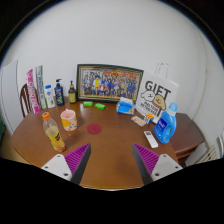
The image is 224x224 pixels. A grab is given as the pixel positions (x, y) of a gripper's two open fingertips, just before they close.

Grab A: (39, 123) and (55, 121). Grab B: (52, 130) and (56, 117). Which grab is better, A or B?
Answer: A

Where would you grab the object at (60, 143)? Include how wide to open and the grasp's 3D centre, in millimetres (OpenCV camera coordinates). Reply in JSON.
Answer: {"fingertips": [[39, 123], [56, 120]], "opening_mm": 79, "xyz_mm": [-248, 40, 261]}

